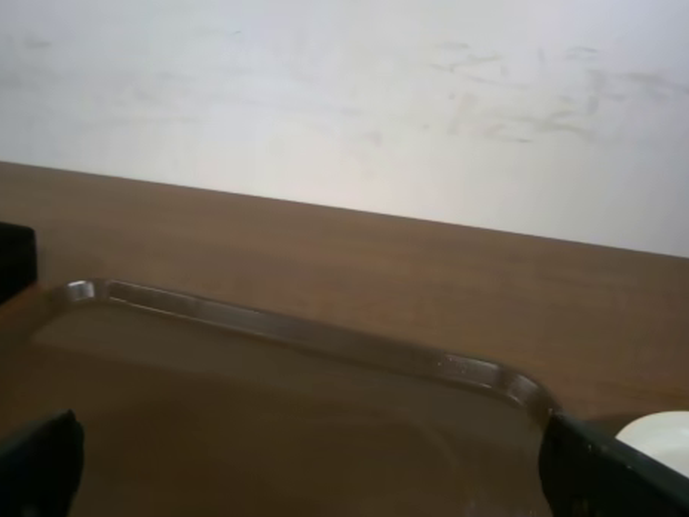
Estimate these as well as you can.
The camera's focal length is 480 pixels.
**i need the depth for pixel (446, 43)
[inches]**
21.2

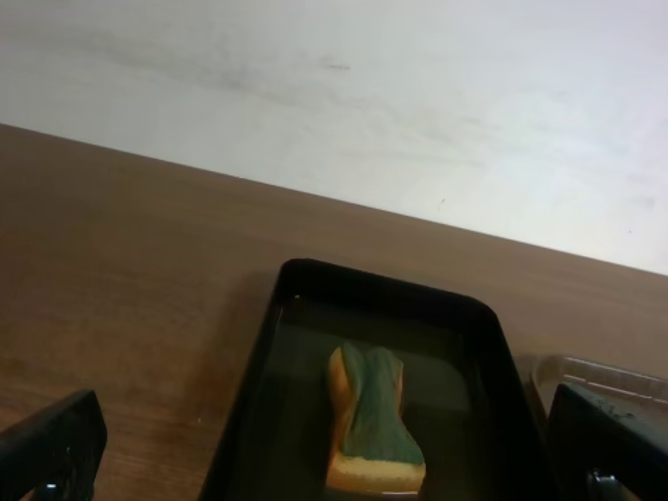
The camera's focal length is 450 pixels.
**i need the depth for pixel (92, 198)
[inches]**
19.1

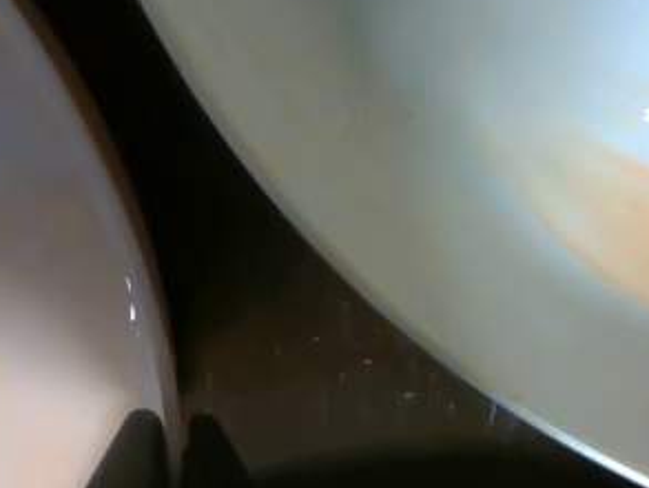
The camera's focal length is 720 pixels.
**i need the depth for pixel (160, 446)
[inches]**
3.3

